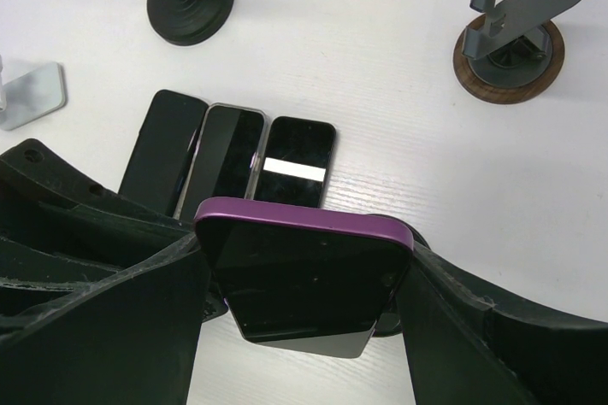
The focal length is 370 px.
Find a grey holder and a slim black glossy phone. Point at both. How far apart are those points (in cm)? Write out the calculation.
Grey holder: at (16, 102), depth ≈ 49.5 cm
Slim black glossy phone: at (300, 142), depth ≈ 37.9 cm
Difference across the image ≈ 39.5 cm
Depth difference = 49.5 − 37.9 = 11.6 cm
Total distance = √(difference across the image² + depth difference²) = √(39.5² + 11.6²) = 41.2 cm
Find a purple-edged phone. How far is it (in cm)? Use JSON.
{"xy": [308, 264], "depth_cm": 12.4}
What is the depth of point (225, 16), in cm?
42.7
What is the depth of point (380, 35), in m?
0.38
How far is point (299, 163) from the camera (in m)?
0.38
